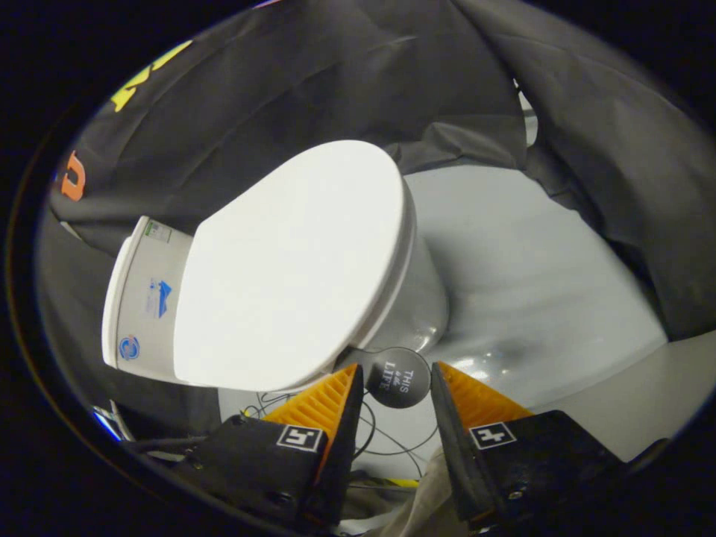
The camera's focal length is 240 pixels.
Question: What is the true 3D distance from the spot at column 478, row 388 to the spot at column 283, row 364?
Answer: 0.136 metres

Question: Work out which of the spot at column 283, row 364 and the spot at column 478, row 388 is closer to the camera.
Answer: The spot at column 478, row 388

Question: the spot at column 215, row 362 further than 0.4 metres from cam
Answer: No

